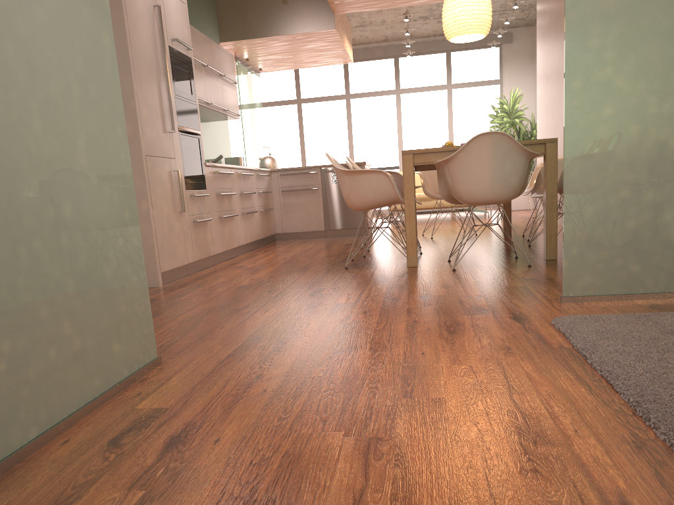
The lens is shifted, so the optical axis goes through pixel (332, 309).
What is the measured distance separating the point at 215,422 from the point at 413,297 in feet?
5.60

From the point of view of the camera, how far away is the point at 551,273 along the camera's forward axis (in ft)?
11.3

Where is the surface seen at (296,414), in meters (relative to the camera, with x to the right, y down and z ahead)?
(-0.10, 0.28, 1.54)

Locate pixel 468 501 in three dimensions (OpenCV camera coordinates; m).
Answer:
(0.25, 0.35, 1.06)

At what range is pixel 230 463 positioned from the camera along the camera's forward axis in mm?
1282

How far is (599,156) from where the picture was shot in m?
2.50

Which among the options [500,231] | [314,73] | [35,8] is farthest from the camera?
[314,73]

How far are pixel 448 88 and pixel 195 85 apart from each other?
26.0ft

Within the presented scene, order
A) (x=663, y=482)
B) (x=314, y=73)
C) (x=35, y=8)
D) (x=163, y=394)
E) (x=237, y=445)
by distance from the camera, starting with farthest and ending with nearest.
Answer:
(x=314, y=73)
(x=163, y=394)
(x=35, y=8)
(x=237, y=445)
(x=663, y=482)

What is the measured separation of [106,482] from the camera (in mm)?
1235

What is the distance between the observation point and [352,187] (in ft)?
13.9

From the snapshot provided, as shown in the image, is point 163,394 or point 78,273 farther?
point 163,394

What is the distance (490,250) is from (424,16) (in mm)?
6930

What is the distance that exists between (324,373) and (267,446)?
0.54 m

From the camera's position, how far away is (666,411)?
1.34 m

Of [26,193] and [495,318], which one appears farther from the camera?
[495,318]

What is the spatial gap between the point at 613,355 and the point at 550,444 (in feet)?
2.16

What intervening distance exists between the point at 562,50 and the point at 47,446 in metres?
6.67

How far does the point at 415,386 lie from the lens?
1681 mm

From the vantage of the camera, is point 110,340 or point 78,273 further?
point 110,340

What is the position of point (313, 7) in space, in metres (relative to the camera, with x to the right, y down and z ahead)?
(-0.24, -3.89, 7.49)

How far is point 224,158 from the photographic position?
7.72 meters

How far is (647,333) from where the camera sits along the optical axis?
197 centimetres
